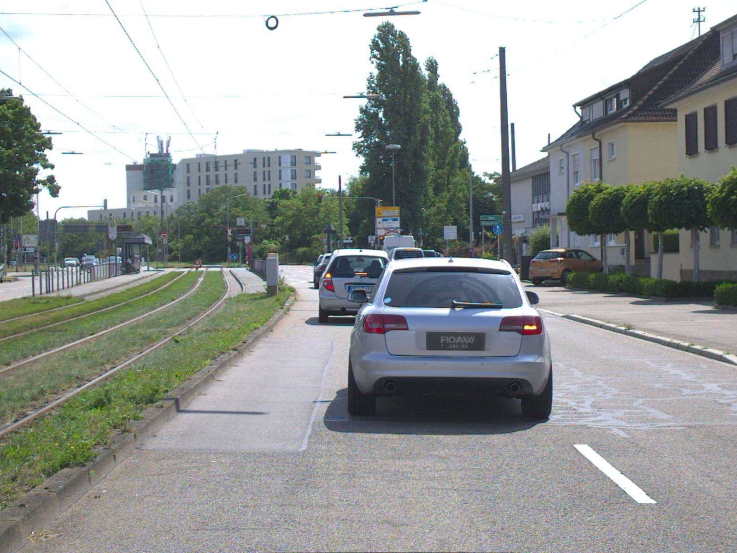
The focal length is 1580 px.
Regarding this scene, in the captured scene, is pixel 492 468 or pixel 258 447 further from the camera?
pixel 258 447

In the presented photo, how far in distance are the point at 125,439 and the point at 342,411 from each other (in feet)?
12.7

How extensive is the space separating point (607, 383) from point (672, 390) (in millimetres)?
1003

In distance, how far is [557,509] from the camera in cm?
939

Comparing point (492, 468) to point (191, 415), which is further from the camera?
point (191, 415)

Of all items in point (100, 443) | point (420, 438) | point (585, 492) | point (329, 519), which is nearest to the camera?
point (329, 519)

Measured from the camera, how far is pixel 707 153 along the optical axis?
5450 centimetres

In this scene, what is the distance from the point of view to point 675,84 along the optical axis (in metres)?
66.1

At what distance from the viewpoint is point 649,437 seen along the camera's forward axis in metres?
13.1

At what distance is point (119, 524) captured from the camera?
883 cm

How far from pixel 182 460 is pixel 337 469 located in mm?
1167

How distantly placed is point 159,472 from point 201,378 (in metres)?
6.32

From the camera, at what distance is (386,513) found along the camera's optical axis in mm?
9139

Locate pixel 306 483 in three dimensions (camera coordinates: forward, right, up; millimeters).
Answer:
(10411, -408, -1351)

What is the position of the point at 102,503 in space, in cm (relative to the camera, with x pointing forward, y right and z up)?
(949, -160, -135)

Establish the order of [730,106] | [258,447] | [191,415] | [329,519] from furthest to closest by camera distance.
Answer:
[730,106] > [191,415] > [258,447] > [329,519]

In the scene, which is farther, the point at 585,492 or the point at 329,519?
the point at 585,492

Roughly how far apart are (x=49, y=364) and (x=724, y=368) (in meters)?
8.85

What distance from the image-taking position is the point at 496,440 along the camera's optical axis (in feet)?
41.9

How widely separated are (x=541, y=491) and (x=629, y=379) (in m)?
9.21

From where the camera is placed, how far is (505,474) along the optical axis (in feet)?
35.2

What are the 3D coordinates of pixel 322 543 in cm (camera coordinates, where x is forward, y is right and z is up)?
(830, -24, -139)

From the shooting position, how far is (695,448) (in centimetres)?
1235
